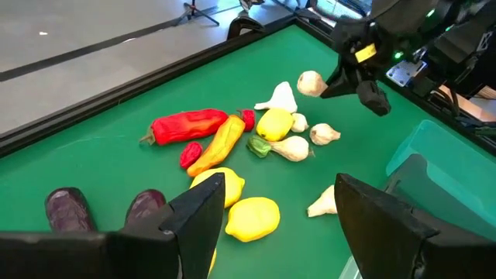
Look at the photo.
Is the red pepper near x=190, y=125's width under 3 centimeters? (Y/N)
N

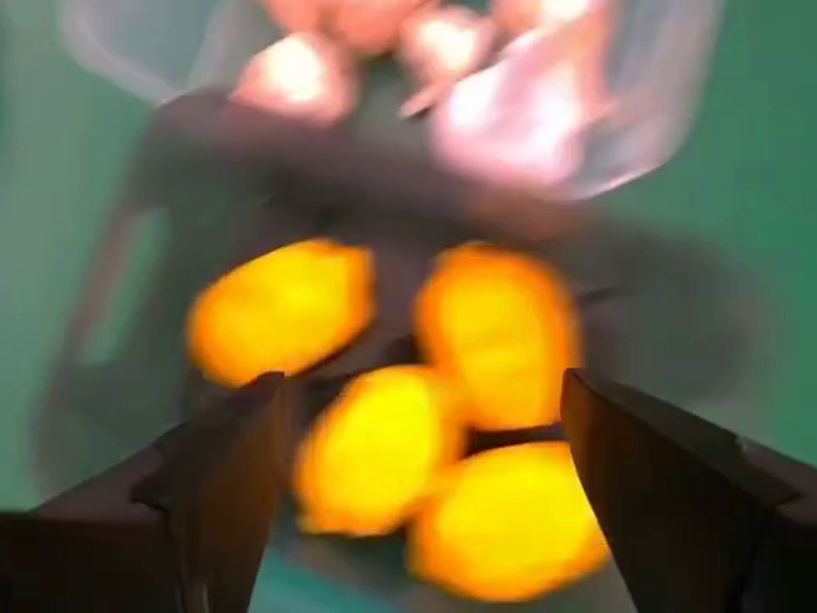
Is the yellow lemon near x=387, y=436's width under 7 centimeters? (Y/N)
Y

